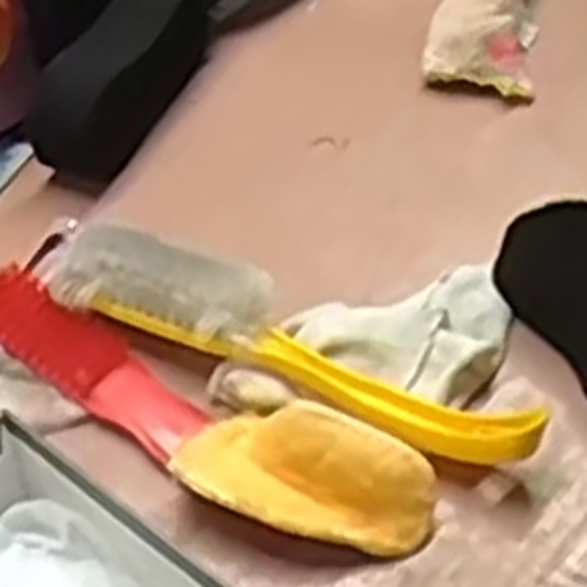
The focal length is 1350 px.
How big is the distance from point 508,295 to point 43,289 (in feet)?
0.720

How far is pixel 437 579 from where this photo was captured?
56.9 centimetres

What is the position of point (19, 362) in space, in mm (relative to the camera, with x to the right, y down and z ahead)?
(-128, 33, 627)

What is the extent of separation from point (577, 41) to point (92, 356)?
0.330 m

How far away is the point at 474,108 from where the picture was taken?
0.731 m

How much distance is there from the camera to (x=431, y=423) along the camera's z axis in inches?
23.54

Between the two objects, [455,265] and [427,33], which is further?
[427,33]

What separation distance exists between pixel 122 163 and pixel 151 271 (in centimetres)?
10.7

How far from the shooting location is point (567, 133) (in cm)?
72.7

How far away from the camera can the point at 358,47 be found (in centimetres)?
76.3

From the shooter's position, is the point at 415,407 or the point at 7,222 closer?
the point at 415,407

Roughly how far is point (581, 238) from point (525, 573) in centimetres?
16.0

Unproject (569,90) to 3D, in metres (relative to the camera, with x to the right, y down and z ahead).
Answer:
(0.148, -0.109, 0.739)

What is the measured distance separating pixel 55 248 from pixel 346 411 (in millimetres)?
166

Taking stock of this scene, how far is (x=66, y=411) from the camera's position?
61.5cm

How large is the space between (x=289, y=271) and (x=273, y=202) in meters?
0.042

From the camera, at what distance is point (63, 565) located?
1.647ft

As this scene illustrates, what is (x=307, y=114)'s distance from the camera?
2.404 ft

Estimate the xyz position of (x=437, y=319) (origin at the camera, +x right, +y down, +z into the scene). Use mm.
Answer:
(66, 12, 634)

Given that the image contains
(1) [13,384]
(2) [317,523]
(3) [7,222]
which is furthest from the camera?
(3) [7,222]

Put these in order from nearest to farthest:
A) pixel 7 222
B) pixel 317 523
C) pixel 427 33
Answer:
pixel 317 523 → pixel 7 222 → pixel 427 33

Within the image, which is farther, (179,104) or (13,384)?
(179,104)

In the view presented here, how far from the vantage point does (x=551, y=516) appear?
1.926ft
